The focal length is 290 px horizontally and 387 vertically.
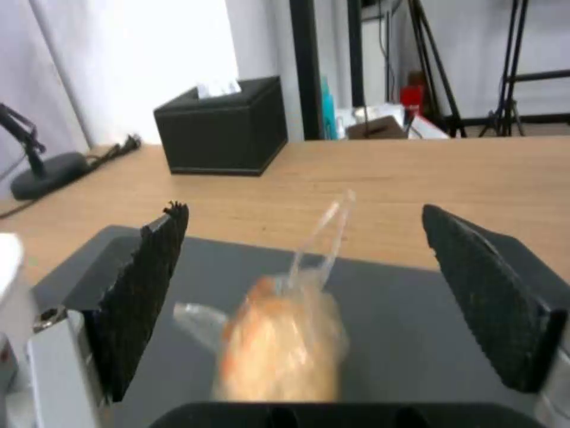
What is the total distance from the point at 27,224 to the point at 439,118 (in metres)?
2.46

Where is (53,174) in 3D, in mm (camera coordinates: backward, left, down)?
(-614, 498, -63)

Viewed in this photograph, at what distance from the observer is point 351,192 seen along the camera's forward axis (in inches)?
15.31

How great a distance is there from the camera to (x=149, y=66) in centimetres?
64.1

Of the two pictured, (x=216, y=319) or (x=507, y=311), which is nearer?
(x=507, y=311)

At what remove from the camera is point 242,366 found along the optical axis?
183 millimetres

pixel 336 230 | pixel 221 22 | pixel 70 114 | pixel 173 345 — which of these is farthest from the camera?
pixel 70 114

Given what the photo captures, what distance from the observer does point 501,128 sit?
182.3 cm

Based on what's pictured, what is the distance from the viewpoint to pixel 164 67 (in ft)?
2.06

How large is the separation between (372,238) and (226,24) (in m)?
0.41

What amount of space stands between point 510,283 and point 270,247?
0.27 m

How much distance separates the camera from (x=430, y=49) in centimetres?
227.2

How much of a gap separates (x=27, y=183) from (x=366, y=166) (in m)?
0.69

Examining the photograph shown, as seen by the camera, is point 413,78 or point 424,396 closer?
point 424,396

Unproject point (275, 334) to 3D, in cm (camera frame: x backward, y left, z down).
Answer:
(-18.3, 0.7, 5.7)

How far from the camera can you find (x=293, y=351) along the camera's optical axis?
0.591 feet

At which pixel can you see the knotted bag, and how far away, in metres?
[279,351], 0.180 metres

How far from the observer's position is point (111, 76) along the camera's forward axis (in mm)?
699
